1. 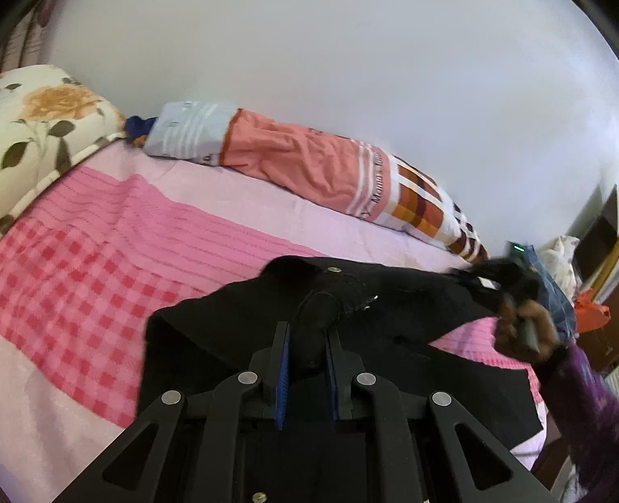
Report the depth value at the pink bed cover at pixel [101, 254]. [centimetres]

19.7

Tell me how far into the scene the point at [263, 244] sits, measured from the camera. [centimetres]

34.4

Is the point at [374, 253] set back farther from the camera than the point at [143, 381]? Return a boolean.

true

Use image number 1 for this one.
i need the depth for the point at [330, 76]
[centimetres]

46.7

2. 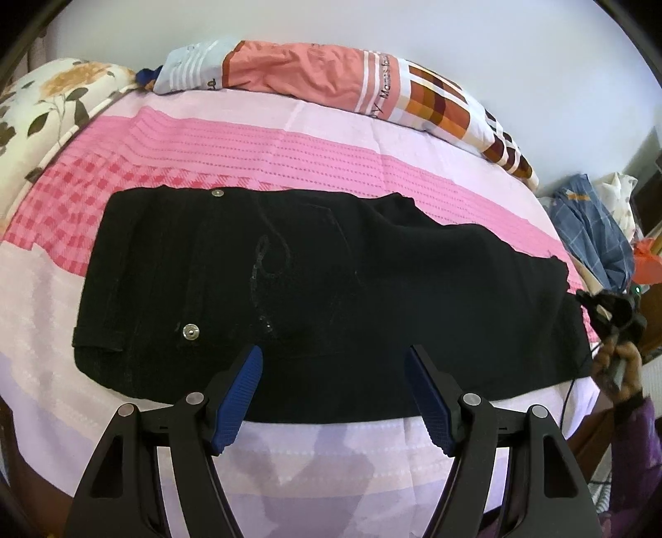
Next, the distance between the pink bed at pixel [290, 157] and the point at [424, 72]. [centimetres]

40.8

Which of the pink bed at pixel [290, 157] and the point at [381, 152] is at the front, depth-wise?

pink bed at pixel [290, 157]

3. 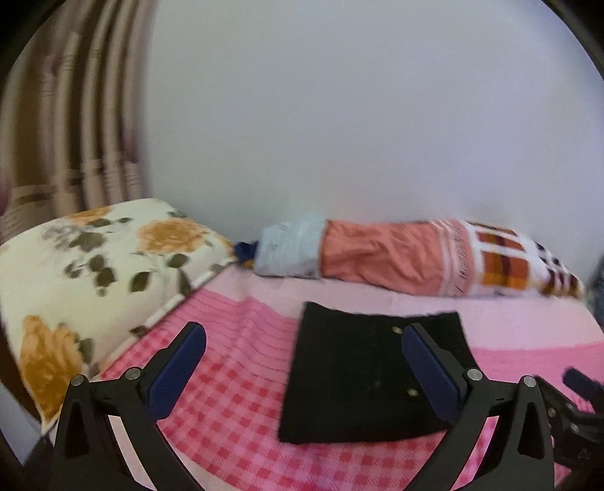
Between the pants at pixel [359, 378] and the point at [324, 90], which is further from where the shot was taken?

point at [324, 90]

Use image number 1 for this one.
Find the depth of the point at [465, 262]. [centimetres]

67.3

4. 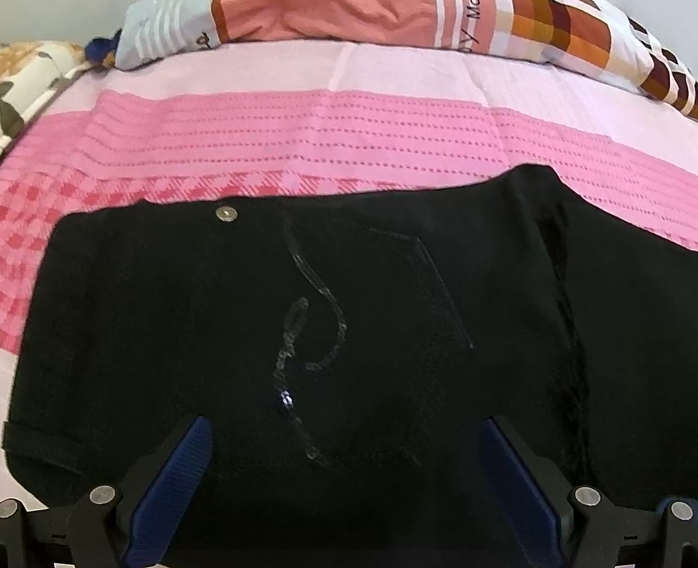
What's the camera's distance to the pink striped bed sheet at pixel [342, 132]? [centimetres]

28.2

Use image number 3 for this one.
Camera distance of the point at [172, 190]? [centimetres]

73.2

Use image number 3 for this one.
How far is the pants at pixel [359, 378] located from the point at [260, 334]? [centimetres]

17.7

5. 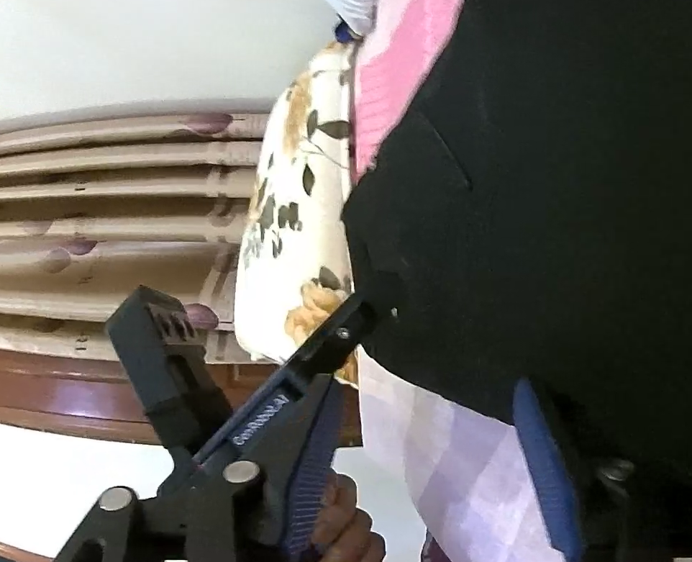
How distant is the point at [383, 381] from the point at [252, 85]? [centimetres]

97.0

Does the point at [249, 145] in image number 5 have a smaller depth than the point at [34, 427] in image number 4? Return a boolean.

false

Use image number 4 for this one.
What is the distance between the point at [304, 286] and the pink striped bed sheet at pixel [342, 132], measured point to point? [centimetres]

17.1

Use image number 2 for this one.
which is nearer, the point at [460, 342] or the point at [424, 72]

point at [460, 342]

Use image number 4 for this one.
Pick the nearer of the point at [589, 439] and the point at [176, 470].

point at [176, 470]

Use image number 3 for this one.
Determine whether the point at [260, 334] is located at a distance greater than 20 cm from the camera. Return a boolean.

true

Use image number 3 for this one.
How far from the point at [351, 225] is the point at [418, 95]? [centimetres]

39.0

